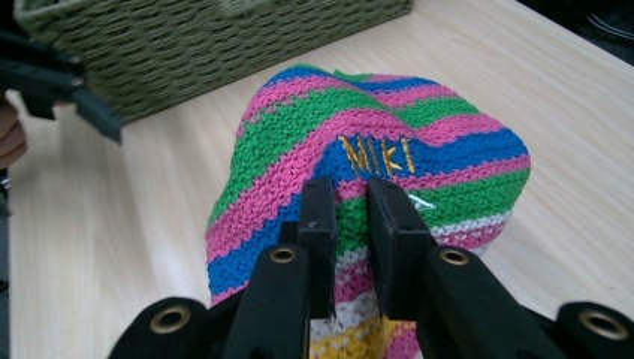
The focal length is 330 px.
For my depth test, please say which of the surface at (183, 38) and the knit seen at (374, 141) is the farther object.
The surface at (183, 38)

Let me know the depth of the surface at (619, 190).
~258 mm

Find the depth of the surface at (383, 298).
~78 mm

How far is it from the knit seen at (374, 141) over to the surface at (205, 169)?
~233 mm

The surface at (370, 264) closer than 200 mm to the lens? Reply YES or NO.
YES

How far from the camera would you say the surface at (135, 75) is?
~311 mm

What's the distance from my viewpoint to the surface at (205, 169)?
~305 mm

